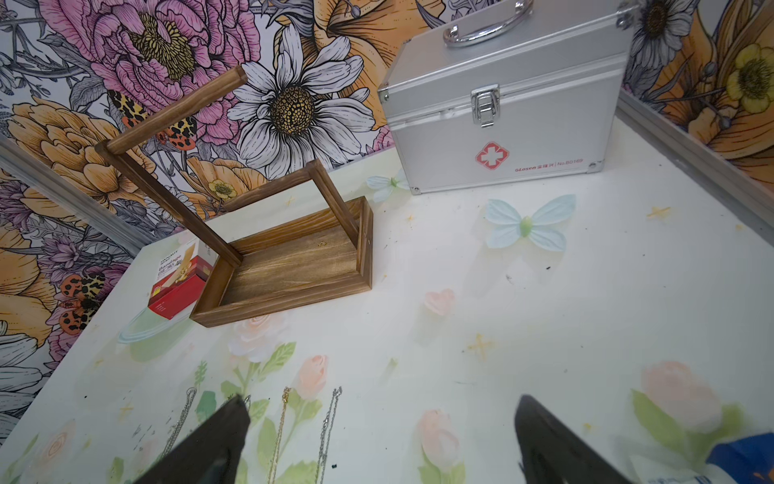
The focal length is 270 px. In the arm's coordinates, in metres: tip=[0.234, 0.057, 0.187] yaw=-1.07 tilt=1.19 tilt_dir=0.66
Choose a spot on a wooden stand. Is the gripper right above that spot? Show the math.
Wooden stand: at (302, 263)
Going straight down, the gripper lands at: (463, 459)
Gap right in the picture ~ -0.213 m
Gap up in the picture ~ 0.249 m
Picture right, in the arm's axes = (cos(yaw), sin(yaw)) = (cos(-1.07), sin(-1.07)) = (0.480, -0.877)
Picture up, in the arm's axes = (-sin(yaw), cos(yaw)) = (0.877, 0.480)
Move = gap right * picture right + gap up * picture up = -0.213 * (0.480, -0.877) + 0.249 * (0.877, 0.480) = (0.116, 0.306) m
Target = tip + move = (0.234, 0.057) + (0.116, 0.306) = (0.350, 0.363) m
Length of the move = sqrt(0.116**2 + 0.306**2) = 0.327 m
Lined up (within 0.02 m)? 0.327 >= 0.02, so no
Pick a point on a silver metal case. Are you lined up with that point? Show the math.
Silver metal case: at (498, 106)
Going straight down, the gripper lands at: (463, 459)
Gap right in the picture ~ 0.112 m
Gap up in the picture ~ 0.304 m
Picture right, in the arm's axes = (cos(yaw), sin(yaw)) = (cos(-1.07), sin(-1.07)) = (0.480, -0.877)
Picture up, in the arm's axes = (-sin(yaw), cos(yaw)) = (0.877, 0.480)
Move = gap right * picture right + gap up * picture up = 0.112 * (0.480, -0.877) + 0.304 * (0.877, 0.480) = (0.320, 0.048) m
Target = tip + move = (0.234, 0.057) + (0.320, 0.048) = (0.554, 0.105) m
Length of the move = sqrt(0.320**2 + 0.048**2) = 0.324 m
Lined up (within 0.02 m)? 0.324 >= 0.02, so no
